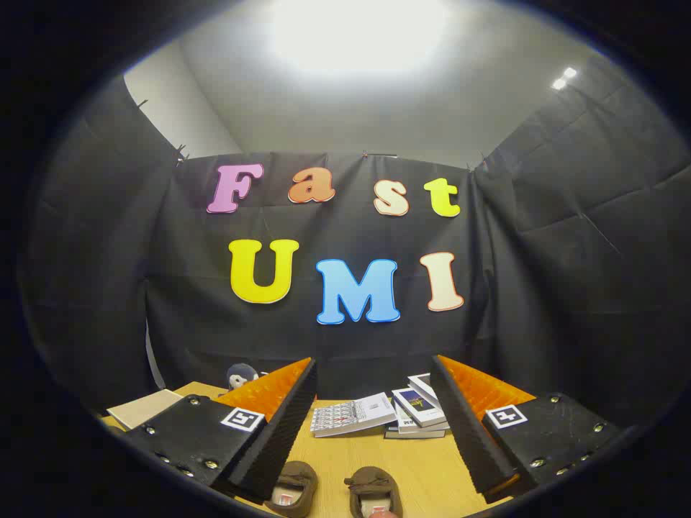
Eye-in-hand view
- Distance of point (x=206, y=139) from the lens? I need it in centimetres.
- 161.8 centimetres or so.
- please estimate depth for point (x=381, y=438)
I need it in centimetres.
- The camera is 43.2 centimetres from point (x=381, y=438).
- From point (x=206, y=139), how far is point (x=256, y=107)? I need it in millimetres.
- That's roughly 690 millimetres.
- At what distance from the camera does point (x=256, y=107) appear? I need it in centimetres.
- Somewhere near 185.7 centimetres.
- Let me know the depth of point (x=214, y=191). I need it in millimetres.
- Point (x=214, y=191) sits about 1087 millimetres away.
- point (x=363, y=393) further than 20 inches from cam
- Yes
